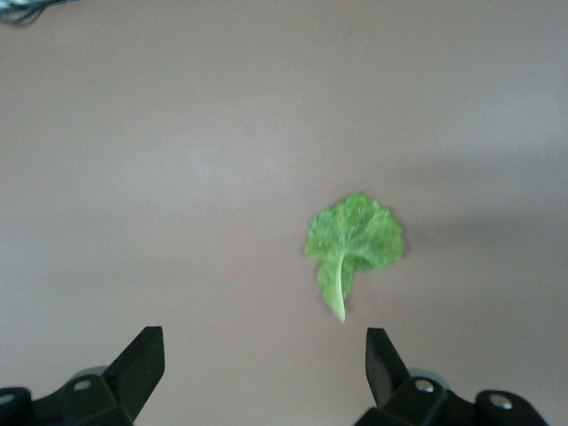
Question: Determine whether the surface at <68, 390> is positioned farther from the camera than the surface at <253, 343>.
Answer: no

Question: How much depth separates the lettuce near <354, 243> from the surface at <3, 142>? Give it in centimetres.
Answer: approx. 7.8 centimetres

Question: What's the camera's distance to the surface at <384, 256>? Give it in centimetres.
Answer: approx. 46.1 centimetres

Question: Please give distance of the lettuce near <354, 243> from the surface at <68, 390>. Give it in centimetres.
Answer: approx. 40.1 centimetres

